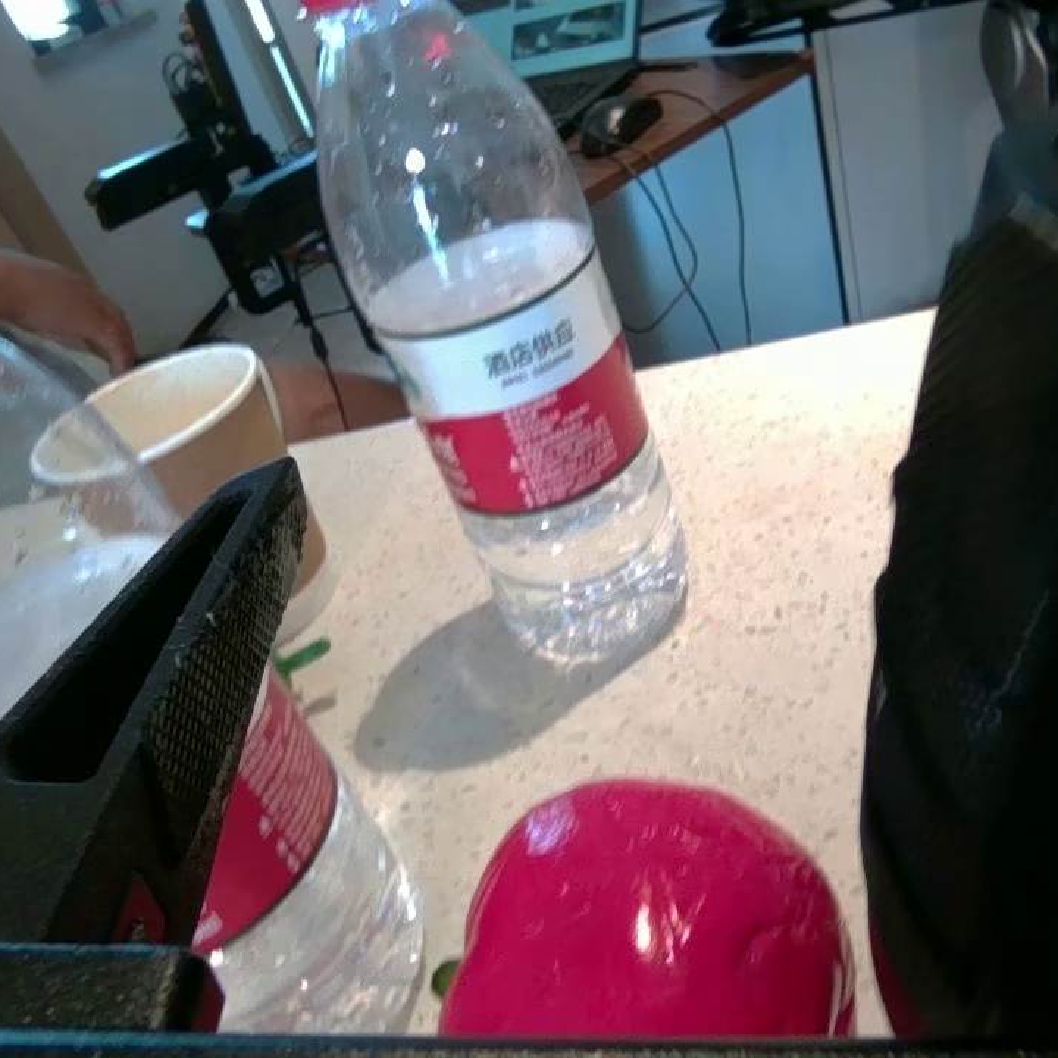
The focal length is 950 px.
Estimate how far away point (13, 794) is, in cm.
6.8
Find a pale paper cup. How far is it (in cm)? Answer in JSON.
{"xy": [203, 435], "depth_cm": 30.2}
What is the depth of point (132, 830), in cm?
7.2
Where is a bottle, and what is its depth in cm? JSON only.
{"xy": [457, 218], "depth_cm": 22.3}
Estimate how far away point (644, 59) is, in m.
1.190
